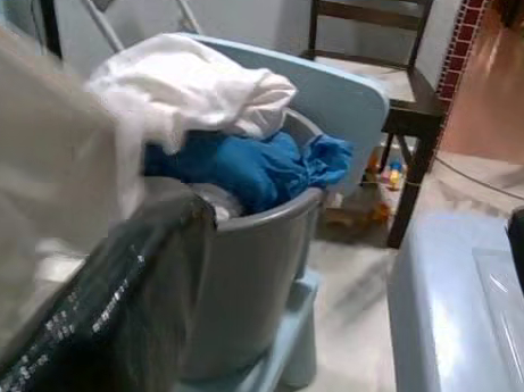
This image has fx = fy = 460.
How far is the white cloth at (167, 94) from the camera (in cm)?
44.0
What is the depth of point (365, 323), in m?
1.081
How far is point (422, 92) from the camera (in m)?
1.195
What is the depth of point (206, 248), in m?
0.099
